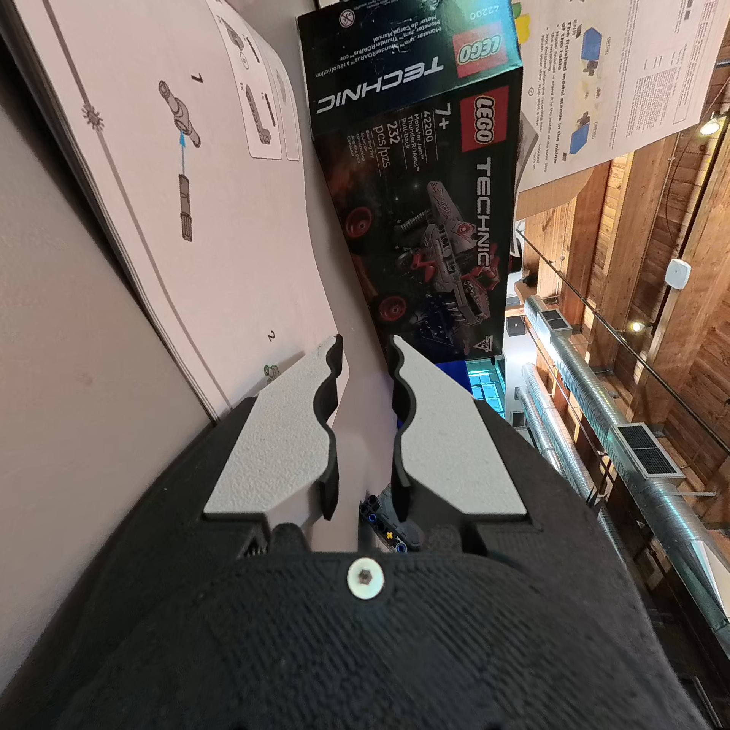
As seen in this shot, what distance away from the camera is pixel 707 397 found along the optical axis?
325.6 cm

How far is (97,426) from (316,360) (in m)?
0.063

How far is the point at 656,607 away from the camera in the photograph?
3.702 metres

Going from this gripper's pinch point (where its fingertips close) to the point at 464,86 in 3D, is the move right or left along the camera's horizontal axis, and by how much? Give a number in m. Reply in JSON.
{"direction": "right", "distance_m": 0.063}

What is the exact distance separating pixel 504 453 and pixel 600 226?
628.6 centimetres

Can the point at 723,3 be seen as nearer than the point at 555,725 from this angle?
No

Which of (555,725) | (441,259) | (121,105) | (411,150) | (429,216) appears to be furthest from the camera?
(441,259)

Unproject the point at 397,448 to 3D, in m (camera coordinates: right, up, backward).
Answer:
(0.008, -0.021, -0.077)

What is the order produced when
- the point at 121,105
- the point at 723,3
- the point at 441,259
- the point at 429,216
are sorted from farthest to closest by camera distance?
the point at 723,3
the point at 441,259
the point at 429,216
the point at 121,105

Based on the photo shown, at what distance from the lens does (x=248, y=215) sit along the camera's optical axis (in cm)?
11.7

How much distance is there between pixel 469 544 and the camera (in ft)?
0.207

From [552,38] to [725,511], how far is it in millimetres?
4514

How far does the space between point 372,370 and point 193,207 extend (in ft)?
0.760

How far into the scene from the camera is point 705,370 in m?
3.231

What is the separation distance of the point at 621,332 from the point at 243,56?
18.546 feet

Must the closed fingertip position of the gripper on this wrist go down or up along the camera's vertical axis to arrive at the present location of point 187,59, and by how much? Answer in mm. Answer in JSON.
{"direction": "up", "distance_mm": 70}

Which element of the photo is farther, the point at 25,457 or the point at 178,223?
the point at 178,223

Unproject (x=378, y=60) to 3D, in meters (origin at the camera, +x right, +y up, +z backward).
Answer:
(0.009, 0.206, -0.208)

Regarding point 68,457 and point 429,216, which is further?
point 429,216

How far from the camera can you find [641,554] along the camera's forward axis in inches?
154.64

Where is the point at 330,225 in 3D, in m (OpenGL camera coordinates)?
(-0.027, 0.107, -0.235)

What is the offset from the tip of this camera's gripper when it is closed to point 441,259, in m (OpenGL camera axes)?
(0.070, 0.082, -0.126)

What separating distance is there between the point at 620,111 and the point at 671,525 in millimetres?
3771

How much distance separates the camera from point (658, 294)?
368.2 centimetres

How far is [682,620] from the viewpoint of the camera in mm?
3276

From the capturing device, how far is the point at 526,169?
0.361 metres

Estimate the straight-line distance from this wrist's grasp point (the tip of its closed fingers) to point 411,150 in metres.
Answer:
0.158
